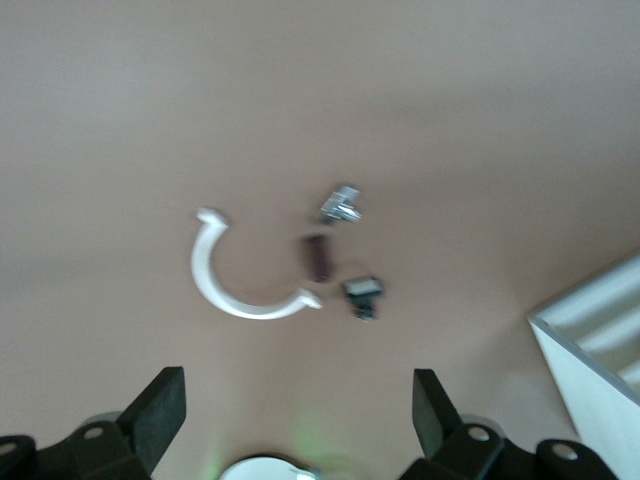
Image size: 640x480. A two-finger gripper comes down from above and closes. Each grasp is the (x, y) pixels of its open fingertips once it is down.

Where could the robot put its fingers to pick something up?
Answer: [[314, 221], [365, 188]]

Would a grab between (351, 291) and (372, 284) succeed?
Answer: No

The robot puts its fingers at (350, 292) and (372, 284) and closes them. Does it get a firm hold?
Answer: No

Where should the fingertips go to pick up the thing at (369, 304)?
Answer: [[345, 305], [386, 286]]

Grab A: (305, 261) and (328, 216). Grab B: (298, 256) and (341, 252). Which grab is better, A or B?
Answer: B

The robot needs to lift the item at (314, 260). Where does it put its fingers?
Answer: [[302, 260], [337, 253]]

